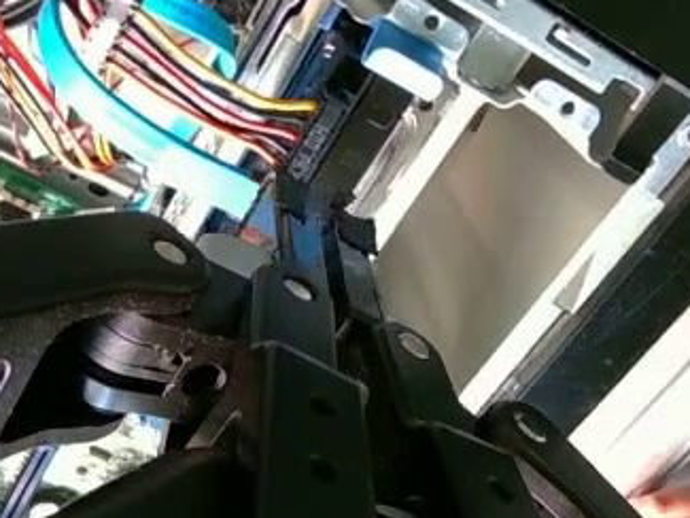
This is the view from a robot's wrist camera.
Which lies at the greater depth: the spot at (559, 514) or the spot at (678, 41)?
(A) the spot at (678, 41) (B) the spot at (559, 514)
A
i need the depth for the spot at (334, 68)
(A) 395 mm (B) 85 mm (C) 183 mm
C
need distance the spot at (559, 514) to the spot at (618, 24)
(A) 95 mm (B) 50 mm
A
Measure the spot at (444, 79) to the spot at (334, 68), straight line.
24 mm
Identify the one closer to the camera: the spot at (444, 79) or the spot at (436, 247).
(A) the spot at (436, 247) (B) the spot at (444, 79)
B
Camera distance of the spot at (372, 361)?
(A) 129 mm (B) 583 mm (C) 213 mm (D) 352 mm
A
